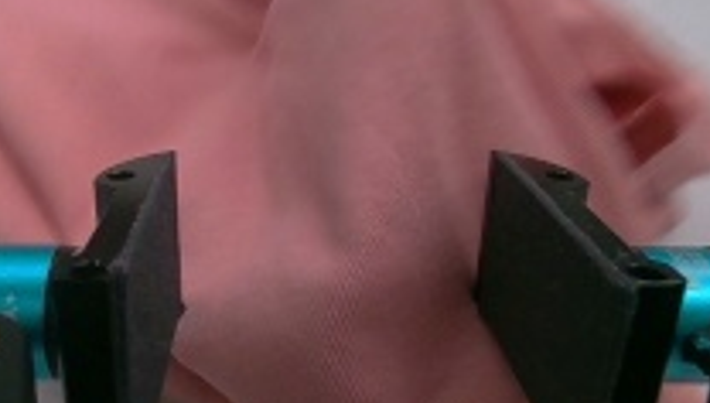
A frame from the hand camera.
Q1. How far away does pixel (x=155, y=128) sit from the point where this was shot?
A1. 127 mm.

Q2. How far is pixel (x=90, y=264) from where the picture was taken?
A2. 71 mm.

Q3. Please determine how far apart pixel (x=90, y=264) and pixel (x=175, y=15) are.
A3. 93 mm.

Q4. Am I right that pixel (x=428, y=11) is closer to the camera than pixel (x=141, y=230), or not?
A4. No.

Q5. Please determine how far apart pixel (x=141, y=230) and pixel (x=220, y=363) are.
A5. 25 mm.

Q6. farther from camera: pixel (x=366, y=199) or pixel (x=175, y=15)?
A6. Pixel (x=175, y=15).

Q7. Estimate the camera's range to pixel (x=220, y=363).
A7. 95 mm.

